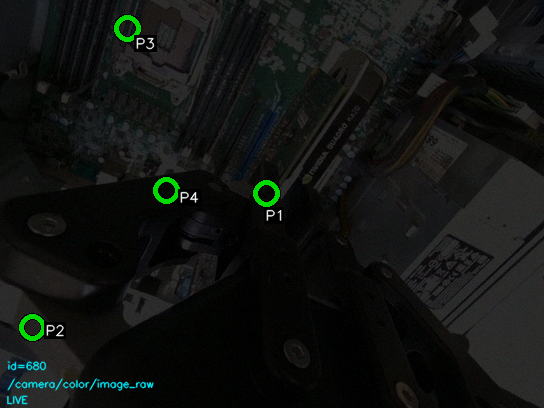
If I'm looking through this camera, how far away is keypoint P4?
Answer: About 9.6 cm from the camera.
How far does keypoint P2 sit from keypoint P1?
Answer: Roughly 8.1 cm.
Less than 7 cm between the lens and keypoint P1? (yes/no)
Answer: No
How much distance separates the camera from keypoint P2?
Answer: Maybe 6.2 cm.
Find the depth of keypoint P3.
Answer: Keypoint P3 sits about 29.0 cm away.
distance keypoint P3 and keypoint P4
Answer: The distance is about 26.2 cm.
